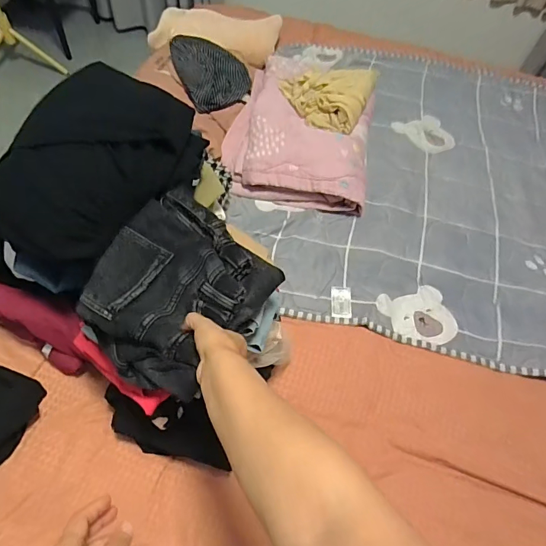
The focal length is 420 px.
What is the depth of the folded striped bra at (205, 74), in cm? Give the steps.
Endpoints: (175, 73), (249, 73)
Physical span ≈ 18.7 cm
Span in pixels = 249 - 175 = 74 px
Distance from the camera = focal length × physical span / span in pixels = 420 × 18.7 / 74 = 106.1 cm
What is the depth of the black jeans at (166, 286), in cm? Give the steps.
Endpoints: (243, 246), (118, 373)
Physical span ≈ 25.5 cm
Span in pixels = √((243 - 118)² + (373 - 246)²) = 178 px
Distance from the camera = focal length × physical span / span in pixels = 420 × 25.5 / 178 = 60.2 cm
